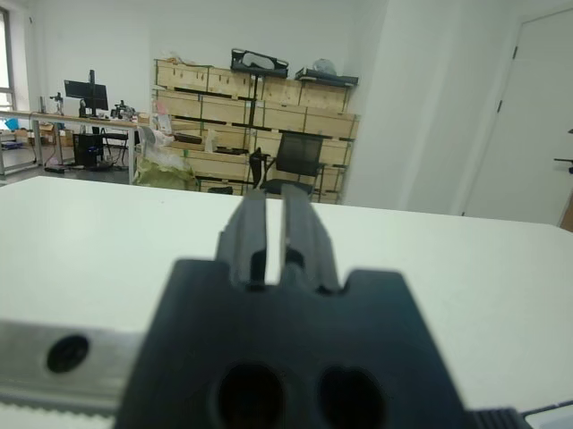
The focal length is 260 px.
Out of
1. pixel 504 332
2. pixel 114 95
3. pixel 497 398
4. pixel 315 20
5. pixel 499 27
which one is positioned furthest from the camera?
pixel 114 95

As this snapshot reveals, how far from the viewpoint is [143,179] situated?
2.162m

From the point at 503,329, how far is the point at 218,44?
344.0 cm

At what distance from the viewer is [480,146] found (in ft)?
8.191

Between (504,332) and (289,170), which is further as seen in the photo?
(289,170)

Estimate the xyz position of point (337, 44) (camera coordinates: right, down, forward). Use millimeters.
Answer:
(742, -1902, 2917)

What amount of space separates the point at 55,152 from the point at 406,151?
419.7cm

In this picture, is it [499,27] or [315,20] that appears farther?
[315,20]

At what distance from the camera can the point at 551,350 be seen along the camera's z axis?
24.5cm

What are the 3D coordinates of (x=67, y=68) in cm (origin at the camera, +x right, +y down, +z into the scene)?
(-254.4, -184.8, 325.2)

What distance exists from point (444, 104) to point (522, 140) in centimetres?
68.9

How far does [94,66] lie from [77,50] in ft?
0.911

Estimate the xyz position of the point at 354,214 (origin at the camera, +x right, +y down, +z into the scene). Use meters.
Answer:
(0.195, -0.004, 0.620)

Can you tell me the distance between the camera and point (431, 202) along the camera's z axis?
104.33 inches

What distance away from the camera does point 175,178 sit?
7.361ft

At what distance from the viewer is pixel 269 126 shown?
2.675 m

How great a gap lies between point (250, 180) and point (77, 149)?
7.408 feet

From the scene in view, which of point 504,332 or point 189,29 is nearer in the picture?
point 504,332

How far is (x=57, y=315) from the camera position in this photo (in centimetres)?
21.5

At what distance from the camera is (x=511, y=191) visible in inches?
85.81

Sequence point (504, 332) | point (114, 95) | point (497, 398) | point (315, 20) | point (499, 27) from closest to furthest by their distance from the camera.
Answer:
point (497, 398)
point (504, 332)
point (499, 27)
point (315, 20)
point (114, 95)

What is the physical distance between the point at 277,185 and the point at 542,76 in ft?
7.522

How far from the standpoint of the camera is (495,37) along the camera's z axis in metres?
2.256
